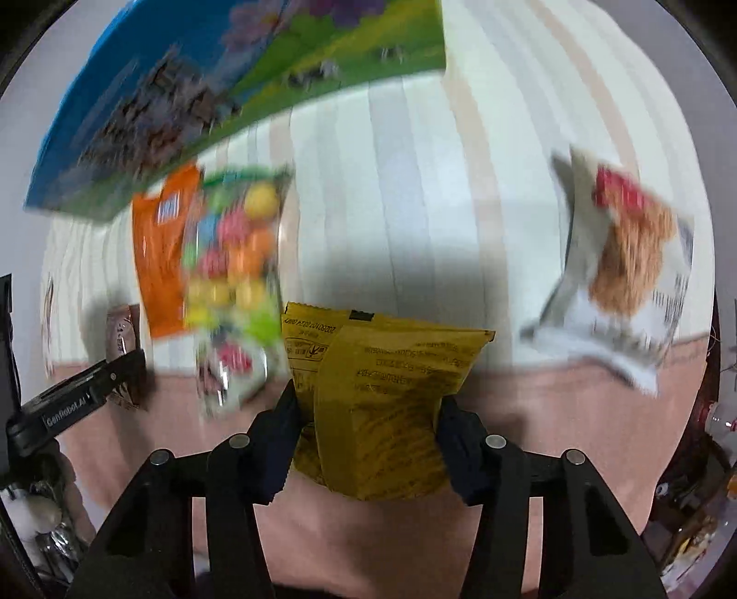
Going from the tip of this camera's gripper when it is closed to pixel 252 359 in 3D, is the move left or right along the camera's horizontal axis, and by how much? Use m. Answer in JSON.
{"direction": "left", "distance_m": 0.062}

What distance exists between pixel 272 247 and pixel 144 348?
159mm

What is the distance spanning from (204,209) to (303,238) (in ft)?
0.241

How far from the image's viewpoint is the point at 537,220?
0.103 meters

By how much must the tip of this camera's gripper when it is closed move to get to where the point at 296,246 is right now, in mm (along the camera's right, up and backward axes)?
(-34, 68, -3)

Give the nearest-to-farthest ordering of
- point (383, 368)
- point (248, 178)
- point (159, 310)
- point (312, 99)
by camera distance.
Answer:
point (383, 368) → point (312, 99) → point (248, 178) → point (159, 310)

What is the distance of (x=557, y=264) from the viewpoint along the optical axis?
0.102m

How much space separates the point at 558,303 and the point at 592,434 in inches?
3.11

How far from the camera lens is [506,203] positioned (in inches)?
4.21

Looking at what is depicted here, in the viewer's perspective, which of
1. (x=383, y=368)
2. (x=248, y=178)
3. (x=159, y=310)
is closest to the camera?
(x=383, y=368)

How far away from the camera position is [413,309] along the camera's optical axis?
4.70 inches

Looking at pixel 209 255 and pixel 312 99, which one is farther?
pixel 209 255

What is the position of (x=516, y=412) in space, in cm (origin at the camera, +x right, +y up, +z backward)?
(7.0, -4.7, -11.4)

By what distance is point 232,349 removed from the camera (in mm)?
144

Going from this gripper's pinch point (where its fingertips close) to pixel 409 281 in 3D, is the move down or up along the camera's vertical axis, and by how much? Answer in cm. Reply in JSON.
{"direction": "up", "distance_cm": 5.0}

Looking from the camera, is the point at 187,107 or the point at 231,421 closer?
the point at 187,107

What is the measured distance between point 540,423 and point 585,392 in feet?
0.095

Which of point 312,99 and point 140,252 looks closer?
point 312,99

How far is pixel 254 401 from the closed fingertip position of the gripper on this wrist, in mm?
70

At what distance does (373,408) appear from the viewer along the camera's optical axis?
0.313 ft

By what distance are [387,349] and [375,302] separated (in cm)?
3.5

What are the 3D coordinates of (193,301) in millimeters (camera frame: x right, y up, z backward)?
(-104, 7, -150)

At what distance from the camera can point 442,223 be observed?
0.115 metres

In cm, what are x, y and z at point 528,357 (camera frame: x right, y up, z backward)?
(7.2, -2.0, -11.0)

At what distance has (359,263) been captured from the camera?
0.409 ft

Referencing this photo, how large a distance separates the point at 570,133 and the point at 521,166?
0.039m

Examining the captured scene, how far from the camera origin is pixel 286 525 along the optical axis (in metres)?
0.156
